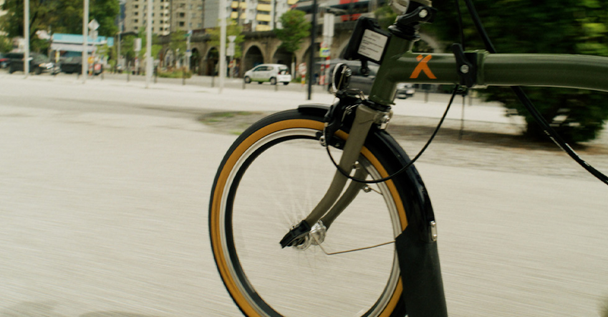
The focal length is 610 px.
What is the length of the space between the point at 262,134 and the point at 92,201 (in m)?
2.94

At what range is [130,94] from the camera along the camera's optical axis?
20827 mm

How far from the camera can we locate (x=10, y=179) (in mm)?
5411

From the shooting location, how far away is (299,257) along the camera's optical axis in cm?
224

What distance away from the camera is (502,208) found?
4.90m

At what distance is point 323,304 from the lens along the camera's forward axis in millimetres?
2194

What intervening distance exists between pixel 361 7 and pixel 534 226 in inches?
2246

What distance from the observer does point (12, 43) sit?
76575 mm

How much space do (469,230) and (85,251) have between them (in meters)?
2.47

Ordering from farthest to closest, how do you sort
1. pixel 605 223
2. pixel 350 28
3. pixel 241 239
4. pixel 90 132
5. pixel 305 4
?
pixel 305 4
pixel 350 28
pixel 90 132
pixel 605 223
pixel 241 239

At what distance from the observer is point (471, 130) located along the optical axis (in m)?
11.0

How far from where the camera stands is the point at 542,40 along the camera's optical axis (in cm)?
835

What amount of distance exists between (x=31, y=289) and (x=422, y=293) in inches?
73.7

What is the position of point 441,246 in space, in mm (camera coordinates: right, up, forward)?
(832, -537, 3731)

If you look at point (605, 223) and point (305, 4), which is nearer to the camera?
point (605, 223)

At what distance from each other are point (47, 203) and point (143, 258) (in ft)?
5.30

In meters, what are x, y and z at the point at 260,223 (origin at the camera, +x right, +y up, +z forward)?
(-0.16, -0.24, 2.27)

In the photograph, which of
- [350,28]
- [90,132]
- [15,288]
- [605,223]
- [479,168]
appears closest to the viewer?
[15,288]

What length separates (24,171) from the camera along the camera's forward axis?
5.77m

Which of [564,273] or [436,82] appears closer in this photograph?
[436,82]

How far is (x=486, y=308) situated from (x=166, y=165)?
436 cm

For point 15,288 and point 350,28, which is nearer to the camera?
point 15,288

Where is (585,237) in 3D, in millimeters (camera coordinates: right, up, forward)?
(1857, -523, 4080)
